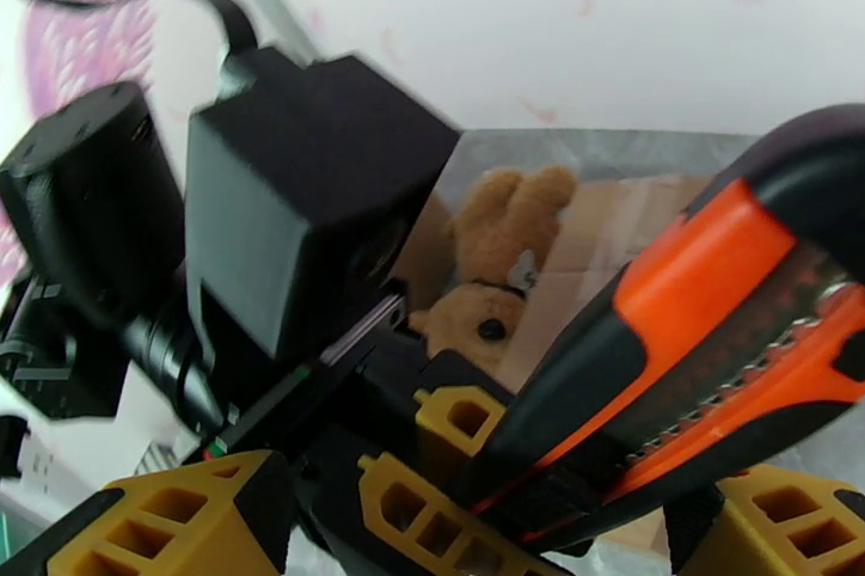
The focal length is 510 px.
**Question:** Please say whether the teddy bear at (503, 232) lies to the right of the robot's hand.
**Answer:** Yes.

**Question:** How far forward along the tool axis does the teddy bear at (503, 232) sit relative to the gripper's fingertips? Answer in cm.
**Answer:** 35.8 centimetres.

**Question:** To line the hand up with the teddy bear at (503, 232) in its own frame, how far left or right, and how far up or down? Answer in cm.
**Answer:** 2.5 centimetres to the right, 13.2 centimetres down.

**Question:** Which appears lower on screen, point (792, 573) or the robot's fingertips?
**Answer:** Point (792, 573).

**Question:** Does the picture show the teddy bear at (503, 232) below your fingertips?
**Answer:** No.

